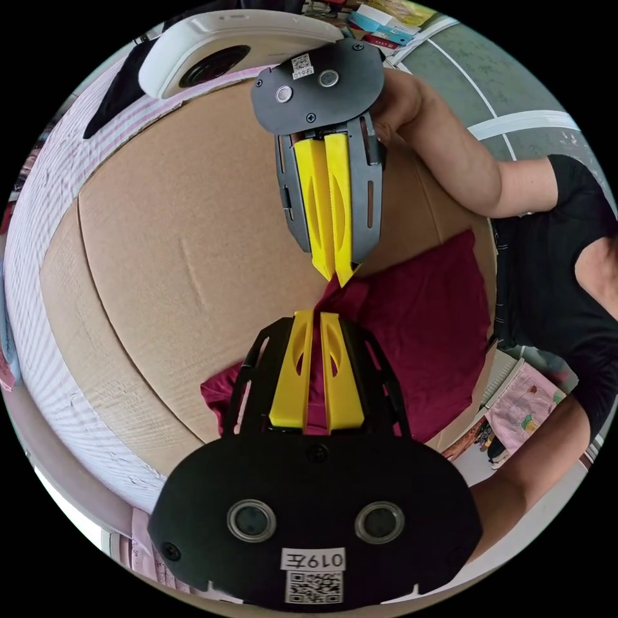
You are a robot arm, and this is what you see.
the spot at (427, 325) or the spot at (220, 320) in front: The spot at (220, 320).
sensor-to-spot at (270, 296) distance: 14 inches.
the spot at (402, 214) to the spot at (208, 347) dist: 21 inches.
lens-to-spot at (279, 236) distance: 13 inches.
the spot at (208, 347) depth value: 14 inches.
the spot at (196, 315) depth value: 13 inches.
depth of the spot at (402, 214): 14 inches.
point-to-point distance the spot at (279, 236)–the spot at (196, 315): 9 inches.
